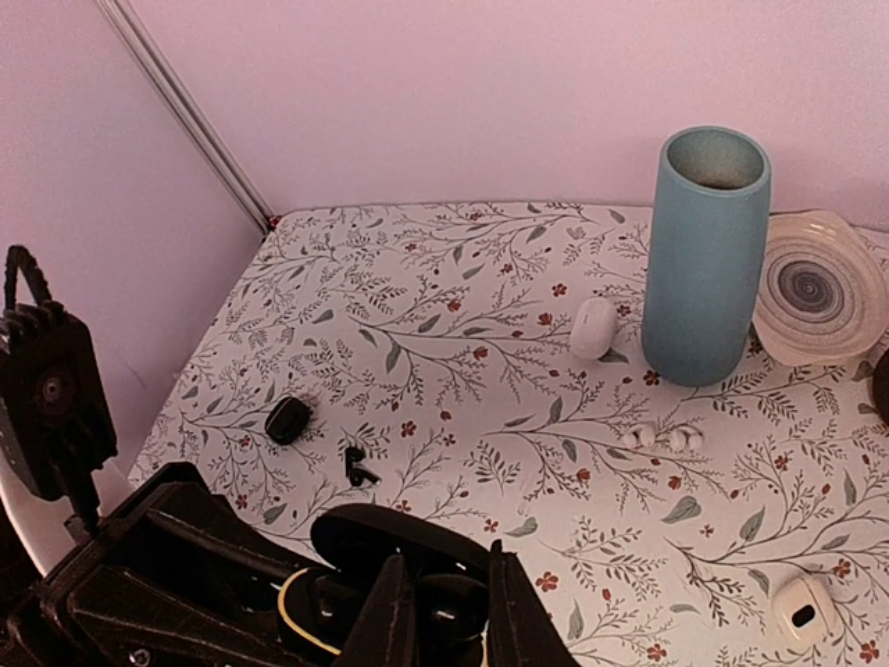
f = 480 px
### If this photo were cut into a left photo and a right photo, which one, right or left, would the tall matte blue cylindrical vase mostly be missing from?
Left.

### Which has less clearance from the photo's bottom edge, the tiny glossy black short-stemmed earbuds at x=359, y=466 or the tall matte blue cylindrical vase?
The tiny glossy black short-stemmed earbuds.

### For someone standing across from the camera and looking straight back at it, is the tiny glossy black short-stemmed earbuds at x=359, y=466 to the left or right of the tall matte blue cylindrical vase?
Right.

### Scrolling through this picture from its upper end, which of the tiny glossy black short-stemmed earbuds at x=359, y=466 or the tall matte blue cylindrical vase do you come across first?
The tall matte blue cylindrical vase.

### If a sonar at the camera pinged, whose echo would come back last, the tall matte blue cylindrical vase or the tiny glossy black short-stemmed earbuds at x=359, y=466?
The tiny glossy black short-stemmed earbuds.

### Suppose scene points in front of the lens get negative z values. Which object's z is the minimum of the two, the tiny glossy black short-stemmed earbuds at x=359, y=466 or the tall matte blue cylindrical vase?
The tiny glossy black short-stemmed earbuds.

